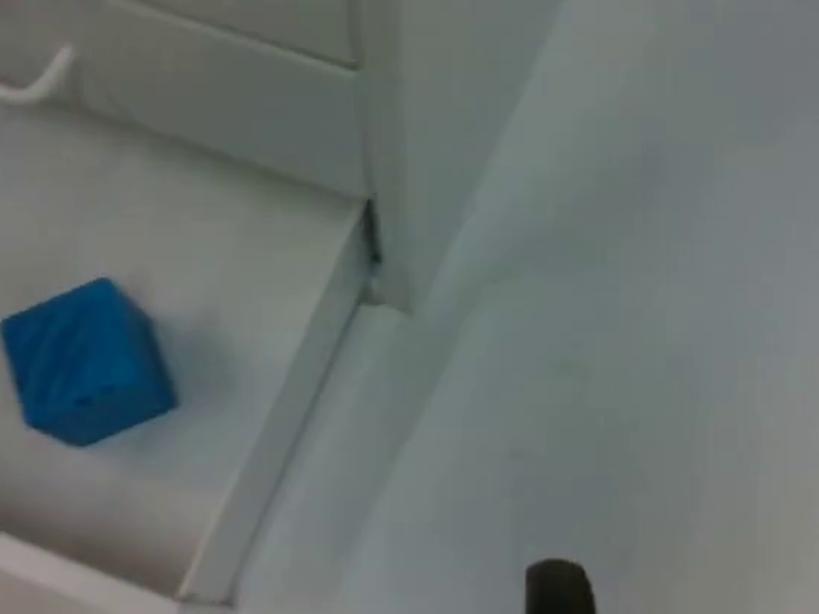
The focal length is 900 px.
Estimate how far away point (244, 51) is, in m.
0.309
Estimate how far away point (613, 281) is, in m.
0.472
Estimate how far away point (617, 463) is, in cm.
43.3
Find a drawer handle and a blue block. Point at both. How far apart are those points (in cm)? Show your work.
Drawer handle: at (28, 95), depth ≈ 36.9 cm
Blue block: at (88, 371), depth ≈ 37.8 cm
Difference in the image plane ≈ 11.4 cm
Depth difference = 37.8 − 36.9 = 0.9 cm
Total distance = √(difference in the image plane² + depth difference²) = √(11.4² + 0.9²) = 11.4 cm
